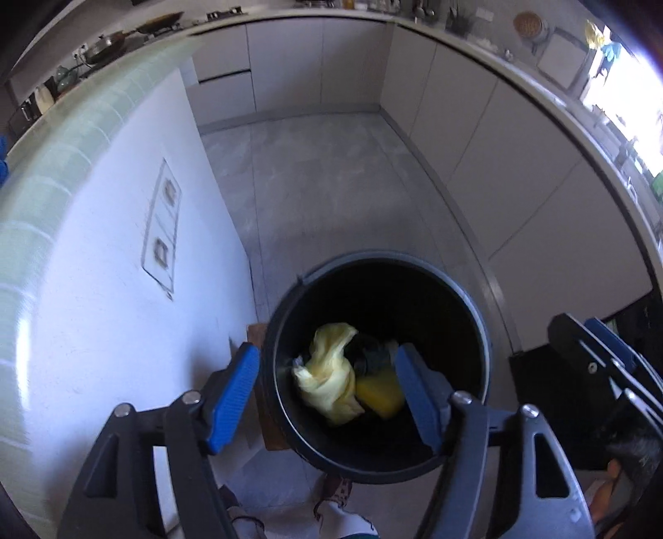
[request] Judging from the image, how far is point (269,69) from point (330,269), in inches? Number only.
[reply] 59
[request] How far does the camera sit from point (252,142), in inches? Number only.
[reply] 52
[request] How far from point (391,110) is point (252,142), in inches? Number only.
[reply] 36
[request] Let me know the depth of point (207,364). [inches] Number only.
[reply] 14
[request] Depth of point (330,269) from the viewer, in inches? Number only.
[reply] 10
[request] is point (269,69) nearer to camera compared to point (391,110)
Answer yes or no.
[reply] Yes.
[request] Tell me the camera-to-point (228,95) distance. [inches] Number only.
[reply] 45
